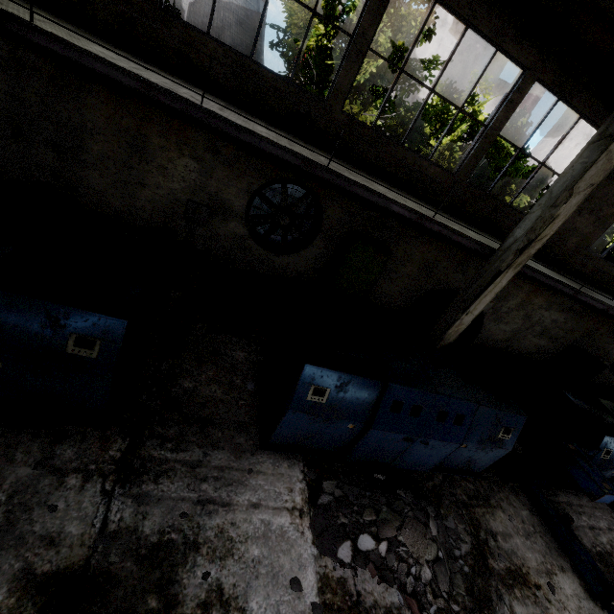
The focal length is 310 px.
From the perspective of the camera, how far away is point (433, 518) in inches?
199

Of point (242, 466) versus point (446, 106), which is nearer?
point (242, 466)

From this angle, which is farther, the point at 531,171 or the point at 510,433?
the point at 531,171

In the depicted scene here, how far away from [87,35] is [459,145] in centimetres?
1917

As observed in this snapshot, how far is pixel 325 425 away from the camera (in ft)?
17.0

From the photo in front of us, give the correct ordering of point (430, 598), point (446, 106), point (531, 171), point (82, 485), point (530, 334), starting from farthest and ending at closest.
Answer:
point (531, 171), point (446, 106), point (530, 334), point (430, 598), point (82, 485)

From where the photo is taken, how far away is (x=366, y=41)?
6641 millimetres

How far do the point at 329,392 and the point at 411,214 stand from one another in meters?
4.16

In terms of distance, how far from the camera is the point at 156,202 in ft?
26.5

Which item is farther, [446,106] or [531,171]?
[531,171]

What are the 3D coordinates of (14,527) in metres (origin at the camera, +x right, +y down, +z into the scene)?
(-3.15, 2.37, 3.31)

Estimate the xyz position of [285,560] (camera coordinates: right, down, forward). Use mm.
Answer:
(-290, 3406, 4121)

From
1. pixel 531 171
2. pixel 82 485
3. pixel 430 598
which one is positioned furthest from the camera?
pixel 531 171

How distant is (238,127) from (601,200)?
11157 mm

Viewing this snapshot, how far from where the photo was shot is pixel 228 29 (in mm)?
54500

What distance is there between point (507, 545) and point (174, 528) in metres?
6.07

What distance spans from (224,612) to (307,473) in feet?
6.80

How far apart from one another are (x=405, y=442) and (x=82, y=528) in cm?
484

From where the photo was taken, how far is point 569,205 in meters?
6.17

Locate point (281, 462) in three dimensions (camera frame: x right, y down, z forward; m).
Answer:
(-0.43, 2.63, 5.18)

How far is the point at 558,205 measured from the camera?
6188 mm

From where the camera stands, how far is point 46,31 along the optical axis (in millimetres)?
4238

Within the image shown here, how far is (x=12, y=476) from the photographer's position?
3617 mm
